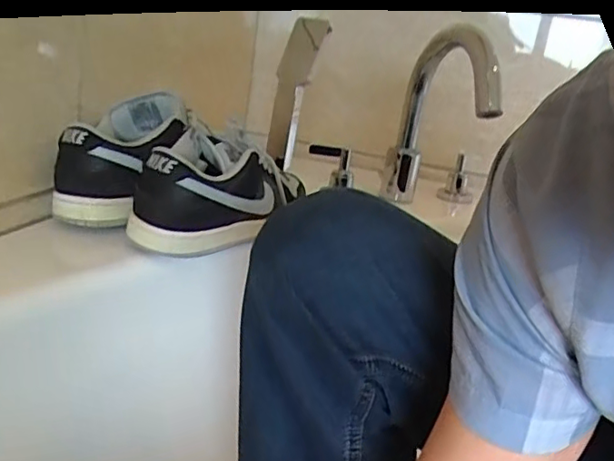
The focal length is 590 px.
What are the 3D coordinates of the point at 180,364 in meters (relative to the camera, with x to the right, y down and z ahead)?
(-0.122, 0.129, 0.565)

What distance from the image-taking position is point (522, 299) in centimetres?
26.6

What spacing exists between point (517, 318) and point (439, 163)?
2.864 feet

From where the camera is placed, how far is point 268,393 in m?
0.424

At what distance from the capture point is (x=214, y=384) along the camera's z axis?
612mm

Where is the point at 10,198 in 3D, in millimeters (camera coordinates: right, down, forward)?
(-279, -30, 553)

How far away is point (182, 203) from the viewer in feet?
1.681

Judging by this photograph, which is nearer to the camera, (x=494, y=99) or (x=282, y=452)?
(x=282, y=452)

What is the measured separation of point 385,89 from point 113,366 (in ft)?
2.739

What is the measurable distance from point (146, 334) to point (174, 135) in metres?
0.200

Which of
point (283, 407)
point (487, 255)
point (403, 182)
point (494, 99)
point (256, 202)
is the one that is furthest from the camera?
point (403, 182)

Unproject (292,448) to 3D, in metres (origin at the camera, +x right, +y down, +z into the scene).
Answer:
(-0.011, 0.160, 0.431)

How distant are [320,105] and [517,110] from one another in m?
0.337

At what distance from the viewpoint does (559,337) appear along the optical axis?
0.257 metres

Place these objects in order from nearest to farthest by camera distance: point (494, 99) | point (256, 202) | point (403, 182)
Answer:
1. point (256, 202)
2. point (494, 99)
3. point (403, 182)

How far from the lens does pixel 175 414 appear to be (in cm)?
58.1

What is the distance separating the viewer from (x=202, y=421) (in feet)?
2.007

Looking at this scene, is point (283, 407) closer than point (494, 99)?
Yes

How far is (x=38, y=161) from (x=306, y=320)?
13.07 inches

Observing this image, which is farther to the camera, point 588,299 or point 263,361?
point 263,361

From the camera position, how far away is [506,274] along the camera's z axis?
0.889 feet

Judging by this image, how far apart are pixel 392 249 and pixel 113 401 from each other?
0.293 meters

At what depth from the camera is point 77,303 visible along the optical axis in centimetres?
45.2
